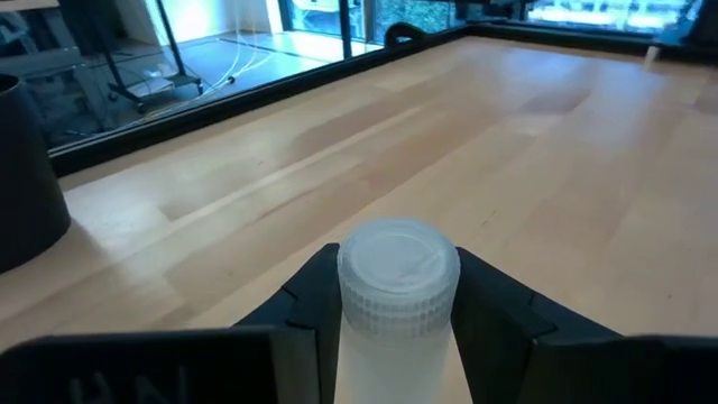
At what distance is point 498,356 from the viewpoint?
0.071 metres

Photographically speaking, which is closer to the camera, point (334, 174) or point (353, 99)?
point (334, 174)

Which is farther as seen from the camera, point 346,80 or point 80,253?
point 346,80

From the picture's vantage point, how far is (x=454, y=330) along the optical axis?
9.6cm

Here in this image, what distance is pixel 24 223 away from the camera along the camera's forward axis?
9.01 inches

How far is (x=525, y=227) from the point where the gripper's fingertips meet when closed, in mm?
166

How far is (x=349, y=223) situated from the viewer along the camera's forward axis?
255 millimetres

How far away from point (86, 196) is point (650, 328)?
15.63 inches

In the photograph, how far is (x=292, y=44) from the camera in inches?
162.45

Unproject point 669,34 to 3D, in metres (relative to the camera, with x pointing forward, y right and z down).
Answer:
(0.535, 0.456, -0.255)

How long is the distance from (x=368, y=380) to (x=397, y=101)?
38.3 cm

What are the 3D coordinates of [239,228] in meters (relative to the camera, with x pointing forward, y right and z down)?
(0.256, -0.087, 0.016)

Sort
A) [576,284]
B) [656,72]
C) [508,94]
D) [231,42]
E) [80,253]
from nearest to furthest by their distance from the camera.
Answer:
[576,284], [80,253], [508,94], [656,72], [231,42]

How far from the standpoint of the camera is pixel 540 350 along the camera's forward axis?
5.7 cm

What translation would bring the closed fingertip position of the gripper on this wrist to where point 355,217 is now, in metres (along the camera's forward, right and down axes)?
(0.151, -0.015, -0.011)

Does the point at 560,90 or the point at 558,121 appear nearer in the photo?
the point at 558,121

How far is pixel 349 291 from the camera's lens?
8.7 cm

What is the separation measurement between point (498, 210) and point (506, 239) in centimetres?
3.2

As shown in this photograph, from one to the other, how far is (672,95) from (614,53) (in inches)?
7.89

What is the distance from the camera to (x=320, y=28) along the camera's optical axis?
425.5cm

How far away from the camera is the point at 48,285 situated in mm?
220

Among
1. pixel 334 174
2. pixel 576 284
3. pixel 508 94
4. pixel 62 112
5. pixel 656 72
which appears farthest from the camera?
pixel 62 112

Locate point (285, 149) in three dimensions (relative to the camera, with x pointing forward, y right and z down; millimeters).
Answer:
(351, -74, -54)

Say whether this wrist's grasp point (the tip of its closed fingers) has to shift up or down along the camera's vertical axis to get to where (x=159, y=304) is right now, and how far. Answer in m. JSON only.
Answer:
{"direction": "down", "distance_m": 0.037}

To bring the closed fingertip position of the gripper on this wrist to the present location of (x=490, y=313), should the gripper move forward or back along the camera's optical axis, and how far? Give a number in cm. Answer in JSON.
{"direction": "back", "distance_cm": 3.5}

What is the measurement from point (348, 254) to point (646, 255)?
0.701ft
